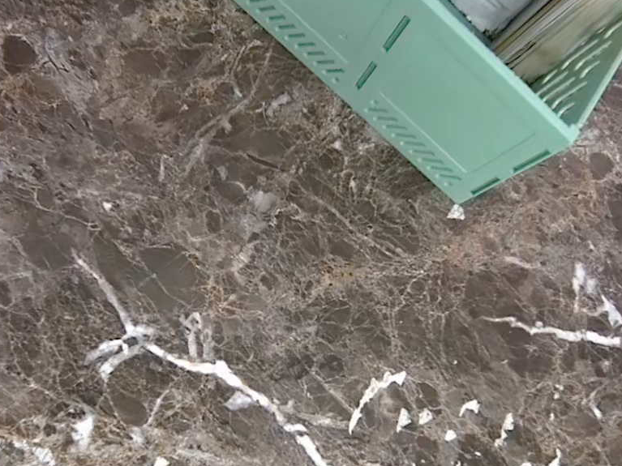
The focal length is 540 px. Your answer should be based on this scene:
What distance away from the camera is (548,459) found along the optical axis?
30.1 centimetres

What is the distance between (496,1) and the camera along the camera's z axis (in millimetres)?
312

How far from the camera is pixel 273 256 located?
0.283 m

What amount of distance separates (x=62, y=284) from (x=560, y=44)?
274mm

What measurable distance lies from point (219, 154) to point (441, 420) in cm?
17.7

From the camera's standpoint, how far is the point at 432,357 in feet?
0.968

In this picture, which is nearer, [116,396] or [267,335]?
[116,396]

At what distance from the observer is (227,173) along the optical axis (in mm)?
286

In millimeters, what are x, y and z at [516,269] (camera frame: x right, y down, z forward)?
(117, 22, 320)

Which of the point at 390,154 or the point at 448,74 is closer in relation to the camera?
the point at 448,74

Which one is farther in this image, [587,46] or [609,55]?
[587,46]

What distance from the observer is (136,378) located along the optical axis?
0.828 ft

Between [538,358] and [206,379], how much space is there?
0.617 ft

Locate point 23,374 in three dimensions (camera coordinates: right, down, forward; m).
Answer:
(-0.134, 0.062, 0.240)

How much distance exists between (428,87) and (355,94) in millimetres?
48

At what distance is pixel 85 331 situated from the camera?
251mm

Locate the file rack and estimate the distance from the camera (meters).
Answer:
(365, 39), 0.265 meters

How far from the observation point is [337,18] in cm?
26.7
